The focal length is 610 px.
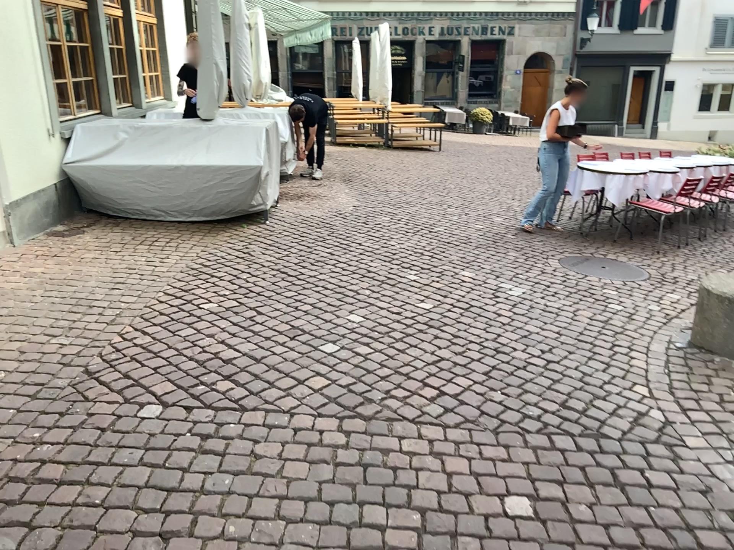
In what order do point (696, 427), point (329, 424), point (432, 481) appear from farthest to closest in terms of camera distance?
1. point (696, 427)
2. point (329, 424)
3. point (432, 481)

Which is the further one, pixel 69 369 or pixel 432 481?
pixel 69 369

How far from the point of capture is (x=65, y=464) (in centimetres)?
226

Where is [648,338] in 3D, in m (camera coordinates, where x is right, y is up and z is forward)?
(1.82, -0.40, 3.88)

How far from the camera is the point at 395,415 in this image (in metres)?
2.71

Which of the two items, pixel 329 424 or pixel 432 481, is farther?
pixel 329 424

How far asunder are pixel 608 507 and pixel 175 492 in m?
1.52

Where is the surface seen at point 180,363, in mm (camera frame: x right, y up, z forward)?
(-908, -446, 3084)

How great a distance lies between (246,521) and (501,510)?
87cm

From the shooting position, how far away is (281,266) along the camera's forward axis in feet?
15.5

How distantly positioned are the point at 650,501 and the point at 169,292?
3.05 metres

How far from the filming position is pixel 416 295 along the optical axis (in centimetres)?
430

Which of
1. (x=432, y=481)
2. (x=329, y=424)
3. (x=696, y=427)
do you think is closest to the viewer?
(x=432, y=481)

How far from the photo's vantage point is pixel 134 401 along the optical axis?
271cm

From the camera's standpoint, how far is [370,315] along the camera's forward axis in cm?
387

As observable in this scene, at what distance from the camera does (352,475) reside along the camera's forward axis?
227 cm

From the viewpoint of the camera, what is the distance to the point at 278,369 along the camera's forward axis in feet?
10.1

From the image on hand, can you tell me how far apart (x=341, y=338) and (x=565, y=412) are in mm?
1274

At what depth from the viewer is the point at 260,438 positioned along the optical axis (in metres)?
2.47

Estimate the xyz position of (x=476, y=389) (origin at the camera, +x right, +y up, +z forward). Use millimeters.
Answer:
(562, -558, 2986)

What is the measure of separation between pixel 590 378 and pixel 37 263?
3940mm

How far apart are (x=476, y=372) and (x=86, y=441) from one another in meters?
1.85
